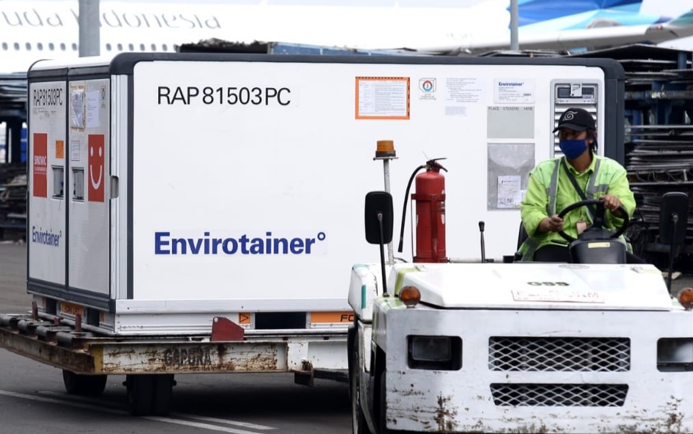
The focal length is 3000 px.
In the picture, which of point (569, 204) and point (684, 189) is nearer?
point (569, 204)

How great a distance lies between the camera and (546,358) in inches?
577

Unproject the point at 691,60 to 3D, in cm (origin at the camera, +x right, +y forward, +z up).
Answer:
(573, 4989, 261)

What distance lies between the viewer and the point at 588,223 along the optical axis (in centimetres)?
1681

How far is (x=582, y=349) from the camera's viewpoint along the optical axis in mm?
14706

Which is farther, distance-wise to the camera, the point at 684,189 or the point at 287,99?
the point at 684,189

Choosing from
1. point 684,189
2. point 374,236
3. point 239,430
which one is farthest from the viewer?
point 684,189

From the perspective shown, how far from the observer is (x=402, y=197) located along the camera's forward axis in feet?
70.0

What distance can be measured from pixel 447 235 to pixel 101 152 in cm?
259

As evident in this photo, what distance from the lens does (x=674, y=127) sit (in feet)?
153

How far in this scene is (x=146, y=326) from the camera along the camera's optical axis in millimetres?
20794

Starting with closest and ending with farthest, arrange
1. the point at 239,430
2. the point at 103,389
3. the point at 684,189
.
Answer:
the point at 239,430 → the point at 103,389 → the point at 684,189

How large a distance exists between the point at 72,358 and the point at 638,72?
96.5 feet

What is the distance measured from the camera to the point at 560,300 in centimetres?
1475

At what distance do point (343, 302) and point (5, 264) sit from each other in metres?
31.6

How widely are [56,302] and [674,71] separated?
84.1 ft

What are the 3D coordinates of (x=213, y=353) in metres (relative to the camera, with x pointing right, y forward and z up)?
(-0.92, 20.67, -0.94)

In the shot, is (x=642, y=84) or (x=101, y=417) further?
(x=642, y=84)

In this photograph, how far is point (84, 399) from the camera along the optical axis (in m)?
23.7

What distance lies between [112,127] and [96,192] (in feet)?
2.66

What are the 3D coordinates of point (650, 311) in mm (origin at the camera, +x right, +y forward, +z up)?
(1498, 14785, -467)

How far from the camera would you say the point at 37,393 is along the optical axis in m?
24.4

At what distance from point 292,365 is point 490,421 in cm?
648
